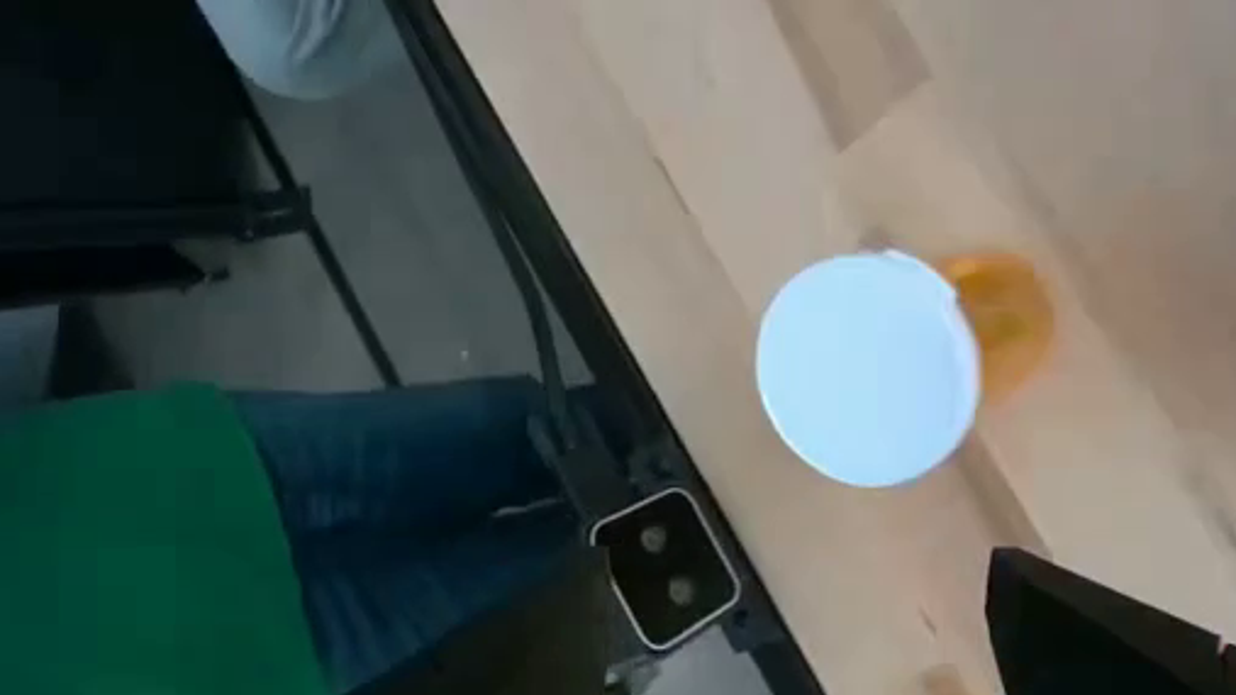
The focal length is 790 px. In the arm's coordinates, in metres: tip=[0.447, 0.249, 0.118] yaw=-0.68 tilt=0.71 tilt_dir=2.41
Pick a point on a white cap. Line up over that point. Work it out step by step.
White cap: pixel (864, 357)
Going straight down, the gripper lands at: (1085, 402)
Offset right in the picture ≈ -0.021 m
Offset up in the picture ≈ 0.020 m
Picture right, in the arm's axes = (cos(yaw), sin(yaw)) = (cos(-0.68), sin(-0.68)) = (0.778, -0.629)
Picture up, in the arm's axes = (-sin(yaw), cos(yaw)) = (0.629, 0.778)
Move = offset right × picture right + offset up × picture up = -0.021 × (0.778, -0.629) + 0.020 × (0.629, 0.778) = (-0.004, 0.029) m
Target = tip + move = (0.447, 0.249) + (-0.004, 0.029) = (0.443, 0.278) m
Length of the move = √((-0.004)² + 0.029²) = 0.029 m
Lined up before moving (within 0.02 m)? 0.029 ≥ 0.02, so no
